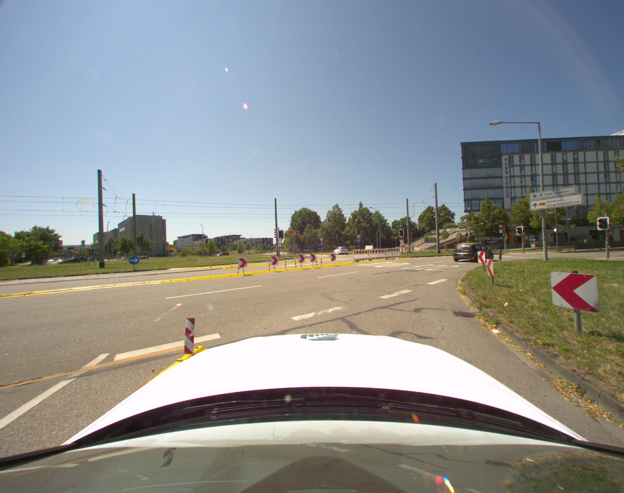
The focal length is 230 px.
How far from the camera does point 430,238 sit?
6878 cm

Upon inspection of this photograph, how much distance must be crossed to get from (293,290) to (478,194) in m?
73.6

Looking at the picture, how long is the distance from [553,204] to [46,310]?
25.1m

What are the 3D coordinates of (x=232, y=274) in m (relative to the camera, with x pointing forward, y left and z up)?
(12.20, 4.40, -1.52)

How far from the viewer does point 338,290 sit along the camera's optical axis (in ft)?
25.1

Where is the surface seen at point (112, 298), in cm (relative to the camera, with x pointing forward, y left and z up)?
(726, 635, -163)

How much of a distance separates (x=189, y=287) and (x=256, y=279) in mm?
2676

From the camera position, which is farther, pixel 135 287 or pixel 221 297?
pixel 135 287

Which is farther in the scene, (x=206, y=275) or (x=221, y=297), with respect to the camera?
(x=206, y=275)

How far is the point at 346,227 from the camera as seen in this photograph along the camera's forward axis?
2430 inches

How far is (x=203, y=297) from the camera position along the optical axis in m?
7.08

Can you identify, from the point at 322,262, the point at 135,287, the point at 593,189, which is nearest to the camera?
the point at 135,287

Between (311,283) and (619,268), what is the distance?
14459mm

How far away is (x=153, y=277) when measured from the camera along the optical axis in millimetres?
12636

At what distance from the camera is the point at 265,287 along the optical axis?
28.3 ft

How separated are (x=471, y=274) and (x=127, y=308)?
1183 centimetres

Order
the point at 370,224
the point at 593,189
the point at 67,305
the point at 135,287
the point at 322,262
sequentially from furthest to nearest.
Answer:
1. the point at 593,189
2. the point at 370,224
3. the point at 322,262
4. the point at 135,287
5. the point at 67,305

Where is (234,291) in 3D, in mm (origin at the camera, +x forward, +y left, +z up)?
(8042, 2827, -1561)

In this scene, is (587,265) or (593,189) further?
(593,189)

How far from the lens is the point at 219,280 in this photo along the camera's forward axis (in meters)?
10.5

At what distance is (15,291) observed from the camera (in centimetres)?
948

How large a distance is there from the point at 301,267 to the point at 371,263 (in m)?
5.75

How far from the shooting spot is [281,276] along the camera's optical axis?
37.6 feet
